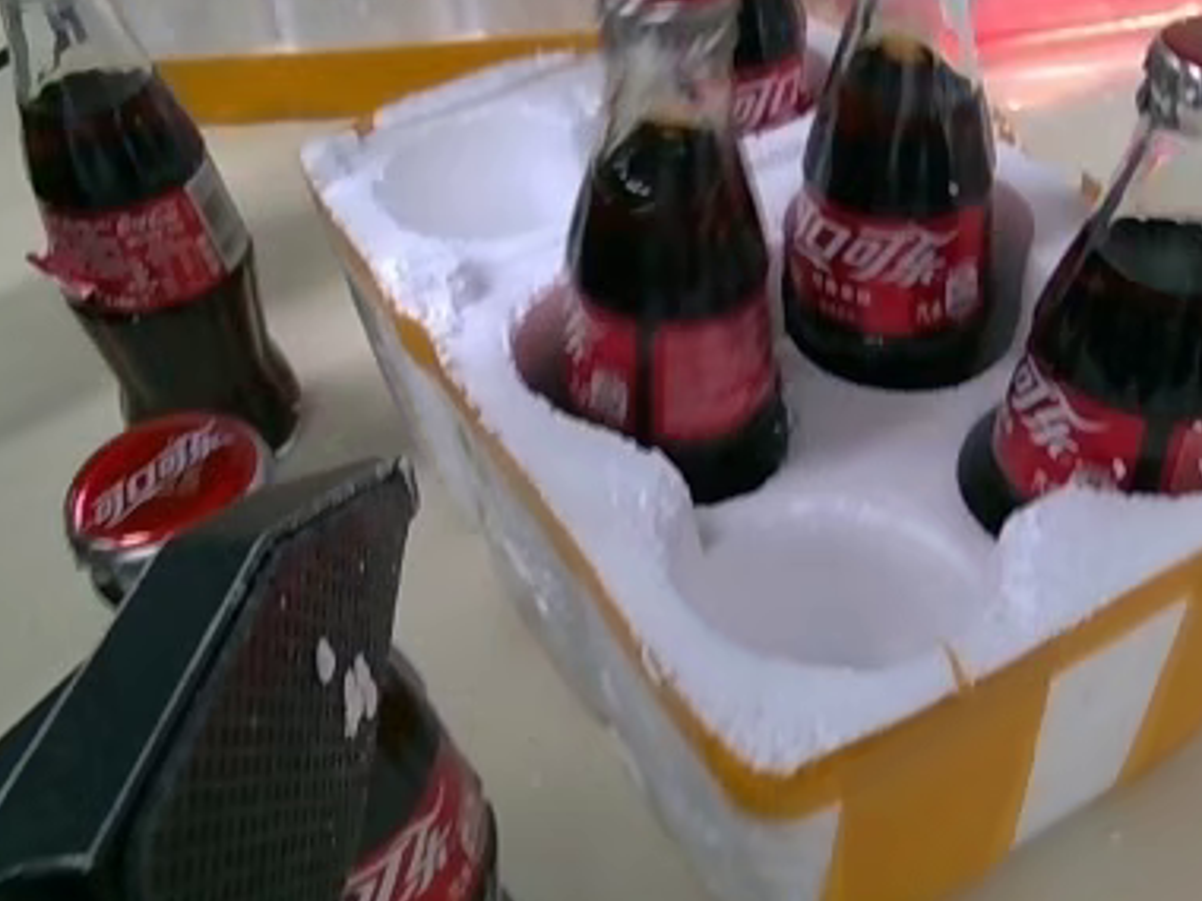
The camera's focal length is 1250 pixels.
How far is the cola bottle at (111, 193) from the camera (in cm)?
33.7
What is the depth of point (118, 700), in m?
0.064
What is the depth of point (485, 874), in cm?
23.0
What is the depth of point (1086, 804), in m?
0.300
